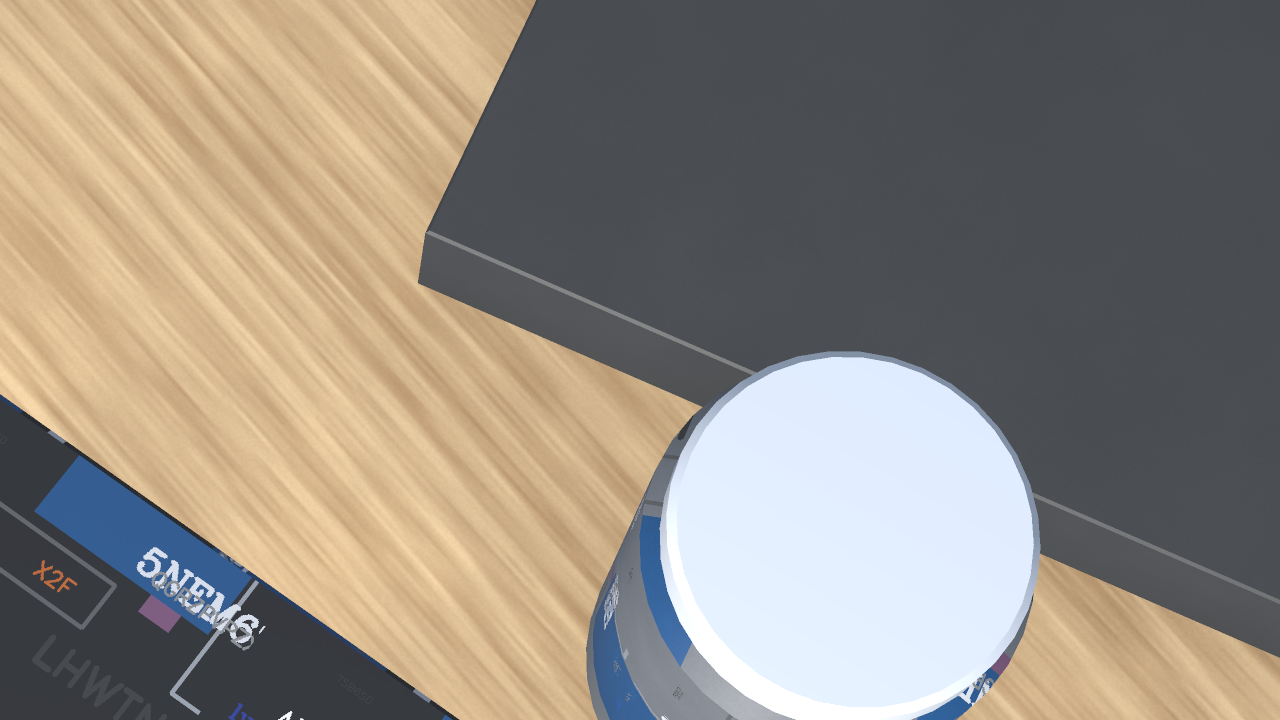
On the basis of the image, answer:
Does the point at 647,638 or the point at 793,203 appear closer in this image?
the point at 647,638

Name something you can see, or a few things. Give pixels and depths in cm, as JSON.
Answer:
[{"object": "jar", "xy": [820, 555], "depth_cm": 63.2}]

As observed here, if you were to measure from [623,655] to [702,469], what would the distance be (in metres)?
0.074

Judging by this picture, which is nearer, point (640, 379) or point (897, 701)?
point (897, 701)

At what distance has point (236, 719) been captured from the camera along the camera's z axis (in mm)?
446

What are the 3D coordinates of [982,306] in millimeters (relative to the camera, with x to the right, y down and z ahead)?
(89, -14, 763)

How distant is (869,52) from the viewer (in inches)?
30.77

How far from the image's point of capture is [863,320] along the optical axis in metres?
0.757

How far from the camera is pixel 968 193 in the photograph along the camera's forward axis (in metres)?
0.772

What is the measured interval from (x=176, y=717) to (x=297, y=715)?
0.018 meters

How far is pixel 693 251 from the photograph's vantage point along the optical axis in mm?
758

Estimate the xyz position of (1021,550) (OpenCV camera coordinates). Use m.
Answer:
(0.083, 0.041, 0.638)

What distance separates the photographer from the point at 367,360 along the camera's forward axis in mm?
779

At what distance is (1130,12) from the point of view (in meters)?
0.795

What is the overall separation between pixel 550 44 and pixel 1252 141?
0.622 ft

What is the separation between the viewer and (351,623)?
2.483ft

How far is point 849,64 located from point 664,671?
0.199 meters

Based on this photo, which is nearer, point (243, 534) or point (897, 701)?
point (897, 701)
